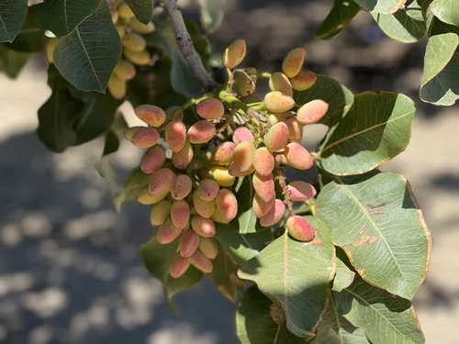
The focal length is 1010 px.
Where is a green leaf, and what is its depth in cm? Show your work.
Pixel: (379, 230)
Edge pixels: (341, 182), (419, 284)
Span in pixels = sqrt((419 - 341)^2 + (284 - 182)^2) = 128 px
Actual span ≈ 8.2 cm
Depth = focal length * actual span / span in pixels = 1010 * 8.2 / 128 = 64.7 cm
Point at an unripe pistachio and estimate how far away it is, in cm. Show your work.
Pixel: (225, 205)
Edge pixels: (225, 222), (226, 189)
Span in pixels = sqrt((226 - 225)^2 + (222 - 189)^2) = 33 px
Actual span ≈ 2.1 cm
Depth = focal length * actual span / span in pixels = 1010 * 2.1 / 33 = 64.3 cm
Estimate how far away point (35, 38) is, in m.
0.793
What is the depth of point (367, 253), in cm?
63.5
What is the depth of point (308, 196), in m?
0.670
